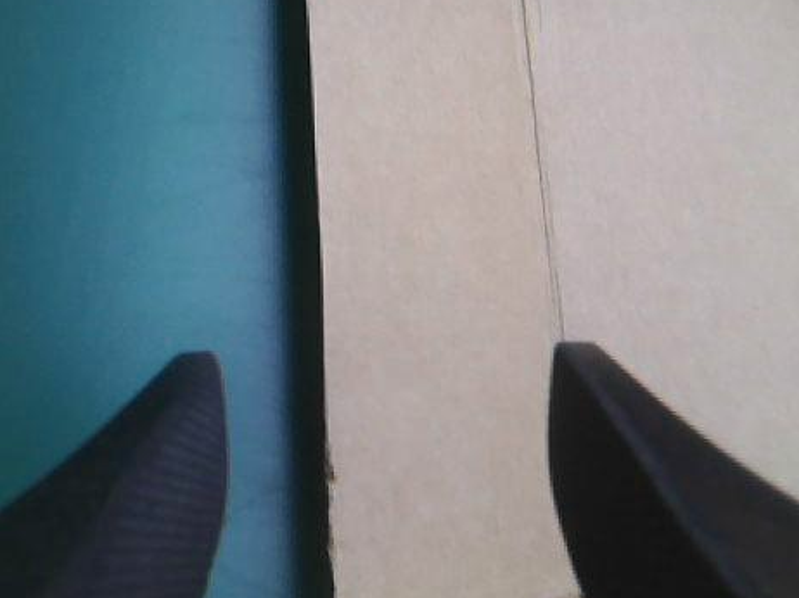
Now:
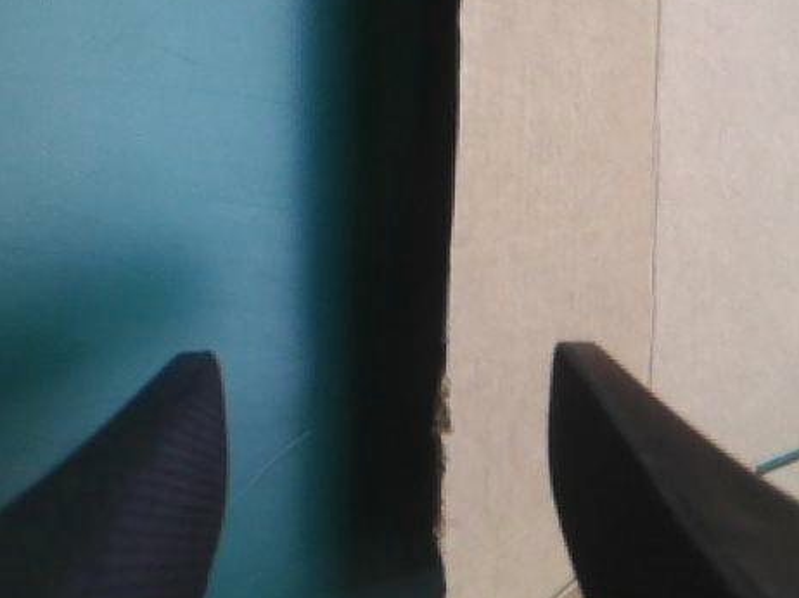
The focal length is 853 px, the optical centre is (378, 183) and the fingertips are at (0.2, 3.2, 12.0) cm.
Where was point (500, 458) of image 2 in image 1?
[385, 506]
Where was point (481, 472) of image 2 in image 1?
[367, 513]
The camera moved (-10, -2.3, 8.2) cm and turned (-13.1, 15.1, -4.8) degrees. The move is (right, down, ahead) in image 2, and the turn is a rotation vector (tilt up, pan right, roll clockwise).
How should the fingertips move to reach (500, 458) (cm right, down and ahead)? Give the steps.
In image 1: (385, 506)
Lens distortion: small
Without the rotation = (385, 506) rotated by (13.1, -15.1, 4.8) degrees = (142, 294)
Parallax in x = 142 − 500 = -358 px
Pixels from centre = 142 − 378 = -236 px
Depth = (focal length × move right − pixels from centre × move ahead) / parallax = (853 × (-10) − (-236) × 8.2) / (-358) = (-8530 − (-1935.2)) / (-358) = -6594.8 / (-358) = 18.4 cm
Right of the camera = (x − centre x) × depth / focal length = (500 − 378) × 18.4 / 853 = 2.6 cm
Down from the camera = (y − centre y) × depth / focal length = (458 − 183) × 18.4 / 853 = 5.9 cm
Offset = (right, down, depth) − fingertips = (2.6, 5.9, 18.4) − (0.2, 3.2, 12.0) = (2.4, 2.7, 6.4) cm
Between the fingers? no
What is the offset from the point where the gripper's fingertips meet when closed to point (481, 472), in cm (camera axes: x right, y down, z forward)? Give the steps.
In image 1: (367, 513)
Lens distortion: small
Without the rotation = (367, 513) rotated by (13.1, -15.1, 4.8) degrees = (123, 300)
Parallax in x = 123 − 481 = -358 px
Pixels from centre = 123 − 378 = -255 px
Depth = (focal length × move right − pixels from centre × move ahead) / parallax = (853 × (-10) − (-255) × 8.2) / (-358) = (-8530 − (-2091)) / (-358) = -6439 / (-358) = 18.0 cm
Right of the camera = (x − centre x) × depth / focal length = (481 − 378) × 18.0 / 853 = 2.2 cm
Down from the camera = (y − centre y) × depth / focal length = (472 − 183) × 18.0 / 853 = 6.1 cm
Offset = (right, down, depth) − fingertips = (2.2, 6.1, 18.0) − (0.2, 3.2, 12.0) = (2.0, 2.9, 6.0) cm
Between the fingers? no
